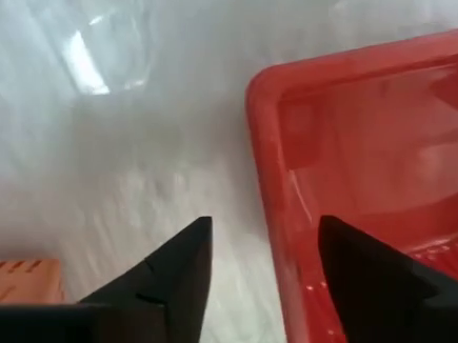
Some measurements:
[request] Quick check: fingertips to the orange basket @ (x=4, y=282), along the approach axis, how far (cm)?
[reply] Estimated 1.9 centimetres.
[request] The red basket @ (x=416, y=132) — how far ahead of the fingertips along the approach axis (cm)?
[reply] Roughly 7.2 centimetres ahead of the tips.
[request] What's the left-right separation from the fingertips to the red basket @ (x=416, y=132) (cm)?
[reply] Close to 7.6 centimetres to the right.
[request] sideways move needed to align with the orange basket @ (x=4, y=282) (cm)?
[reply] About 10.7 centimetres to the left, I think.
